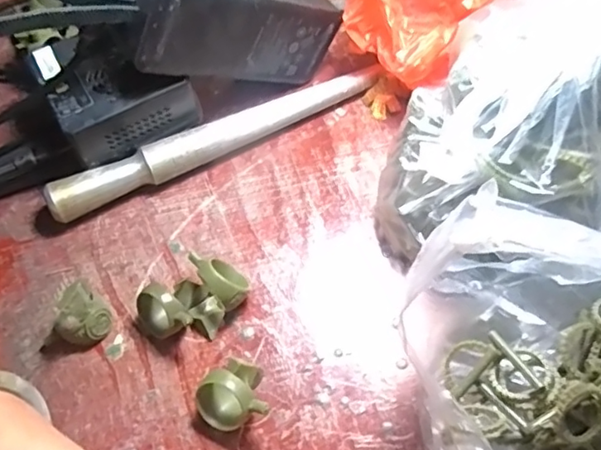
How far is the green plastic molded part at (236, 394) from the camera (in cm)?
26.8
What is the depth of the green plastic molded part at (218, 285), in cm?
29.6
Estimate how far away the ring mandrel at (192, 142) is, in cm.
34.7
